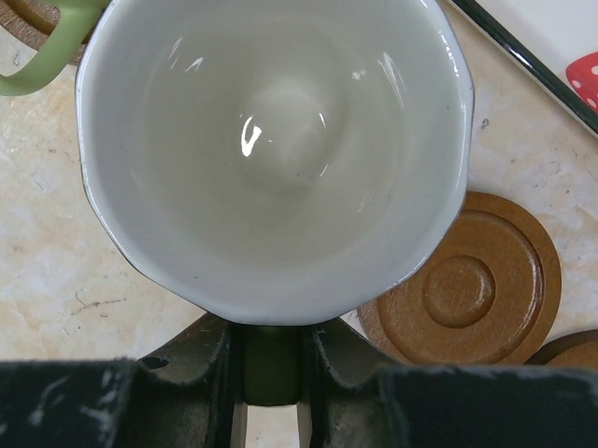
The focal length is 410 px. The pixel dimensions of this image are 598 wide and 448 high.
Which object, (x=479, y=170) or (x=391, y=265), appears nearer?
(x=391, y=265)

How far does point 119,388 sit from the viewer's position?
0.105ft

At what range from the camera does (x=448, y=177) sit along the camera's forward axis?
3.37 inches

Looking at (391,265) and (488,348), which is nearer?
(391,265)

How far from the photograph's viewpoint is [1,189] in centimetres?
20.5

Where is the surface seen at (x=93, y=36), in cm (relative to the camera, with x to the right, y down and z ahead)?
(-4.1, -3.7, 7.8)

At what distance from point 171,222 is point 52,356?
0.185 m

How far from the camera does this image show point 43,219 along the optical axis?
20.9cm

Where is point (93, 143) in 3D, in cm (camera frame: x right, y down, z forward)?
(-4.3, -1.7, 8.2)

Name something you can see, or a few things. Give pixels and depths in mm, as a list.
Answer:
- pale yellow-green cup (272, 150): 108 mm

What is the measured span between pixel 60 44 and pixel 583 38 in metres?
0.246

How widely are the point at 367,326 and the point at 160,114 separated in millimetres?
163

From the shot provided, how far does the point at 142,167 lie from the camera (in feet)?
0.295

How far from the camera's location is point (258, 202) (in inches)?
4.18

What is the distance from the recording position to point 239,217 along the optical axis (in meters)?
0.102

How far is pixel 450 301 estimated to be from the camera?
0.727 feet

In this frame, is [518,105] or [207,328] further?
[518,105]

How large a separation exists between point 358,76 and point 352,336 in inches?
2.38
